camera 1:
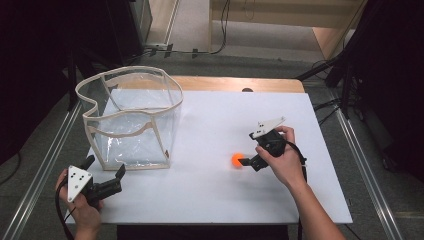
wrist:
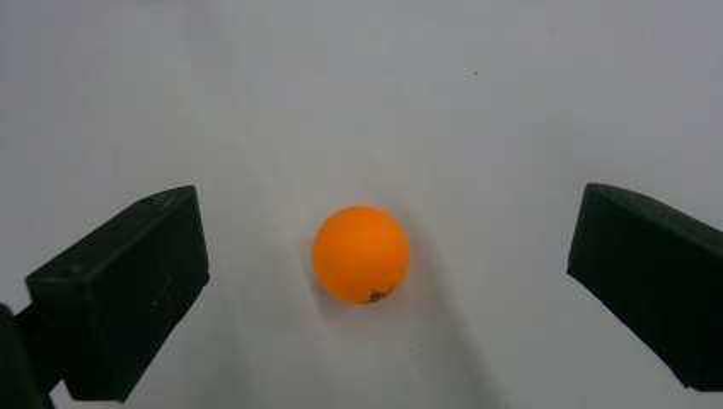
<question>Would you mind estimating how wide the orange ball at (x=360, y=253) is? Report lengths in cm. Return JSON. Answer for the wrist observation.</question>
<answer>{"result_cm": 3.9}</answer>
